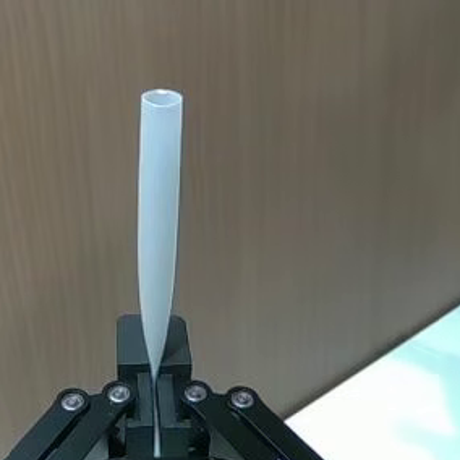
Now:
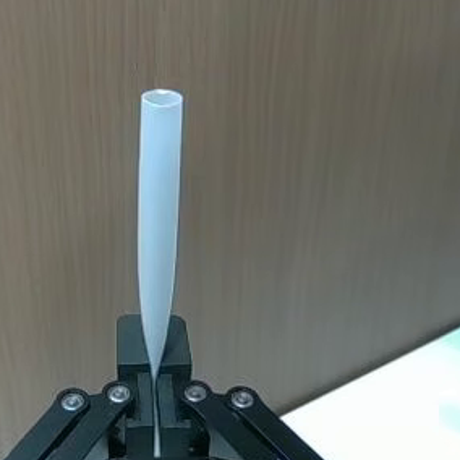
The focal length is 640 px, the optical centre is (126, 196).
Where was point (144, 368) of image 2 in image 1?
on the gripper
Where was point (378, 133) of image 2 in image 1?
[308, 168]
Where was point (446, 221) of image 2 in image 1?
[382, 241]
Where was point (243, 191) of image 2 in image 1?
[184, 237]
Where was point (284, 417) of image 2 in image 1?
hidden
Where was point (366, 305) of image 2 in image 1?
[314, 329]
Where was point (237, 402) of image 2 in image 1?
on the gripper
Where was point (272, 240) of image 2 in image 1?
[217, 279]
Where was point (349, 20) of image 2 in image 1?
[269, 66]
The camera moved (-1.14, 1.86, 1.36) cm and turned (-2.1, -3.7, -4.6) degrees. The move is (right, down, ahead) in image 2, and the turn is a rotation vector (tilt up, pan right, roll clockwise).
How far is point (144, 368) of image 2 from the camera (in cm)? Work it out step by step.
Match in image 1: it moves with the camera, so can't triangulate
Depth ≈ 15.2 cm
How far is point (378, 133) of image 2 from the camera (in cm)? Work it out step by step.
Match in image 1: (308, 168)
Lens distortion: small
With the camera's turn undone = (308, 168) rotated by (2.1, 3.7, 4.6) degrees = (357, 160)
Parallax in y = 160 - 133 = 27 px
Pixels from centre = 160 - 196 = -36 px
Depth = (focal length × move down - pixels from centre × move ahead) / parallax = (640 × 1.86 - (-36) × 1.36) / 27 = (1190.4 - (-48.96)) / 27 = 1239.36 / 27 = 45.9 cm
